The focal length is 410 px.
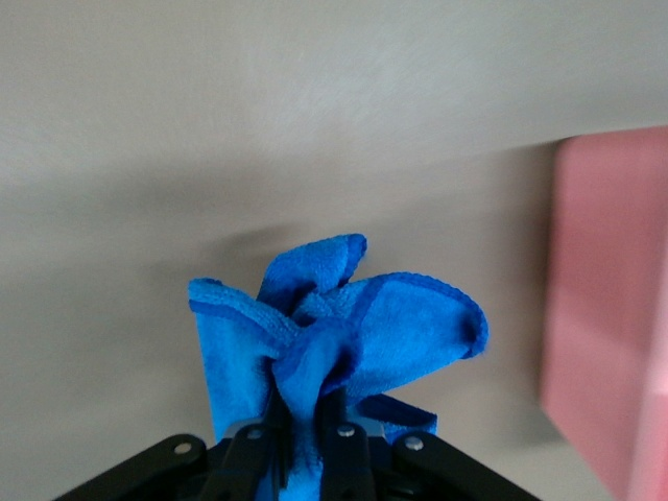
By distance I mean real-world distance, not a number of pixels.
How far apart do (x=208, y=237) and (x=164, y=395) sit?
0.394 ft

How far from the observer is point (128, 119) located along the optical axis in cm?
23.1

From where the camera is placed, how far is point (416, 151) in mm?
257

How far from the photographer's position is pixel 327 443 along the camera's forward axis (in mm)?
111

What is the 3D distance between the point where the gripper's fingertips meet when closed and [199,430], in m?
0.173

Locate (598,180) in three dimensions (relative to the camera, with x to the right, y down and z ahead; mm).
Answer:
(151, -42, 231)

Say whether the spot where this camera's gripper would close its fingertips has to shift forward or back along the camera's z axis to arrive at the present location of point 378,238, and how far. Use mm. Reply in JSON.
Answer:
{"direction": "forward", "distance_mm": 106}

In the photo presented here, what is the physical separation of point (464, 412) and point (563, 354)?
0.289 ft

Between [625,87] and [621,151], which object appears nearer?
[621,151]

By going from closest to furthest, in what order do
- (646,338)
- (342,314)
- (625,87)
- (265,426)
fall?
(265,426), (342,314), (646,338), (625,87)

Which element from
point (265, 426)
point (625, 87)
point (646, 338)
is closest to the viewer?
point (265, 426)

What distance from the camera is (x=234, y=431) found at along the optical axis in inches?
5.00

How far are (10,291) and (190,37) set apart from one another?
7.51 inches

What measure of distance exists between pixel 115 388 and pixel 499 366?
0.281m

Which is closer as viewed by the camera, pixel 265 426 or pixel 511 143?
pixel 265 426

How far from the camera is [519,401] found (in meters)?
0.322

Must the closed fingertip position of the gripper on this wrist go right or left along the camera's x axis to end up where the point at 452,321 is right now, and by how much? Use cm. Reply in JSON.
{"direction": "right", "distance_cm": 5.8}

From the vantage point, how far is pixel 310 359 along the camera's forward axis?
0.132m

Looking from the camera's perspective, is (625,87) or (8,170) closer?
(8,170)

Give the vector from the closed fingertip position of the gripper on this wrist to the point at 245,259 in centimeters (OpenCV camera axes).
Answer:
(-4.8, -5.5, 9.9)

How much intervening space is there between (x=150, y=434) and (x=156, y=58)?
0.251 meters

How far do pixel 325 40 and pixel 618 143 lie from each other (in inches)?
6.79

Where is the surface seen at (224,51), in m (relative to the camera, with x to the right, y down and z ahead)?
(-0.063, -0.114, 0.228)

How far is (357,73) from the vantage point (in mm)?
240

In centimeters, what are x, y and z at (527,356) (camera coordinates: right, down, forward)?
(14.8, 8.1, 31.0)

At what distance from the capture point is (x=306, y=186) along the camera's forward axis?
255 millimetres

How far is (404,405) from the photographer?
18.6 cm
